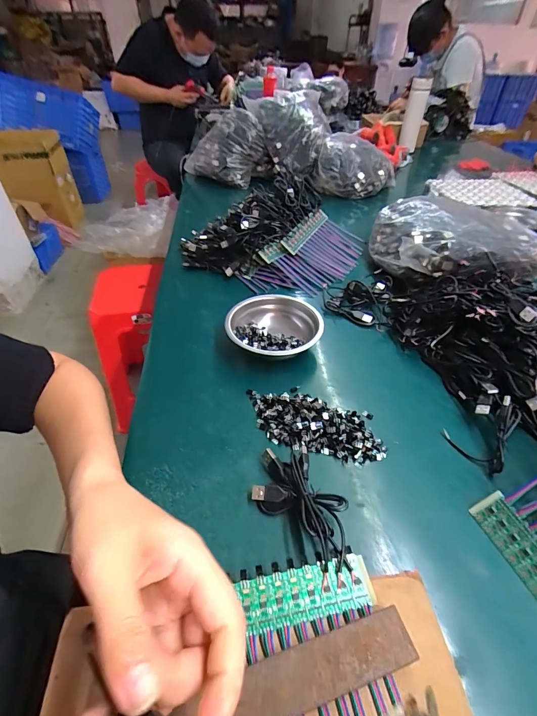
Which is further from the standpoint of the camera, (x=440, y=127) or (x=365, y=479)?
(x=440, y=127)

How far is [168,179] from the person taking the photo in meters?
2.44

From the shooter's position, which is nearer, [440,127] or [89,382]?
[89,382]

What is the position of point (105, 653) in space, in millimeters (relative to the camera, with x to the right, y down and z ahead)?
(-67, 121, 141)

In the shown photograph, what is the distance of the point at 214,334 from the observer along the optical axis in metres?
0.50

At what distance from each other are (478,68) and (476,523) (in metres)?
2.23

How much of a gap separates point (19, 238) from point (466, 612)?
2.71m

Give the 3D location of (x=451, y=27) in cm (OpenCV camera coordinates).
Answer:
(78.3, -141.3, 146.8)

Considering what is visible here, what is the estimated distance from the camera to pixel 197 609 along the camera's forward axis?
6.47 inches

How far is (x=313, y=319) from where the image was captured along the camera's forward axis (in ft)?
1.61

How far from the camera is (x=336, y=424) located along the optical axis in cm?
37.1

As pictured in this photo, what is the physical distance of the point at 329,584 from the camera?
25.7cm

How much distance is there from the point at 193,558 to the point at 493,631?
0.24m

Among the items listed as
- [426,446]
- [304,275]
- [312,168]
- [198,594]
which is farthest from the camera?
[312,168]

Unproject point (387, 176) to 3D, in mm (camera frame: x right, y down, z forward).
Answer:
(334, -511, 970)

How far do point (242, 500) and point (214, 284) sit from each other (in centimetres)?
40.1

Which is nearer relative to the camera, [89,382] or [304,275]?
[89,382]

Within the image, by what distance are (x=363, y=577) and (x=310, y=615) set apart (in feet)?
0.16

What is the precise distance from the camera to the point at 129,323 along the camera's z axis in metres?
1.03

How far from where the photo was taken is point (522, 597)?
26.7 cm

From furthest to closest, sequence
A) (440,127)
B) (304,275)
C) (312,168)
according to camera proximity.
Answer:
(440,127) > (312,168) > (304,275)

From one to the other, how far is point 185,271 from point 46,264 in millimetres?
2343

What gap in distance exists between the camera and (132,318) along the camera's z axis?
1012 millimetres
